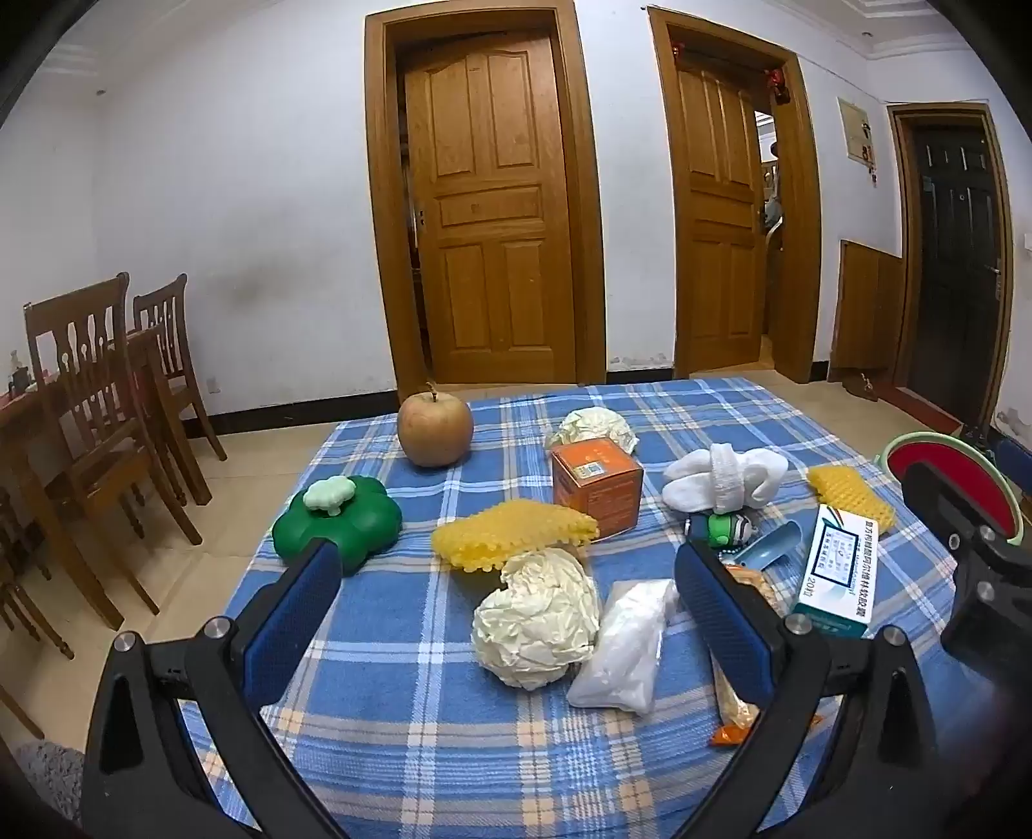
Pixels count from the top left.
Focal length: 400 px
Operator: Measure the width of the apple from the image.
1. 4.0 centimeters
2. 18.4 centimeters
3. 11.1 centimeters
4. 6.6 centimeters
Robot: 4
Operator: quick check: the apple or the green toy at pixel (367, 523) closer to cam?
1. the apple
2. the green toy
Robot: 2
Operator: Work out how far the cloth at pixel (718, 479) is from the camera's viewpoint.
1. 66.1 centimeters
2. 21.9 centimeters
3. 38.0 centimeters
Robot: 2
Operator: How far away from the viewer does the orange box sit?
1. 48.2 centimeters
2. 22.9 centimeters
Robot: 2
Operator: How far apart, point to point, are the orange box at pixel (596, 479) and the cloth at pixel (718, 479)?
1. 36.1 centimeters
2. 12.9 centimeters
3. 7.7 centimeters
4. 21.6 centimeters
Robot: 3
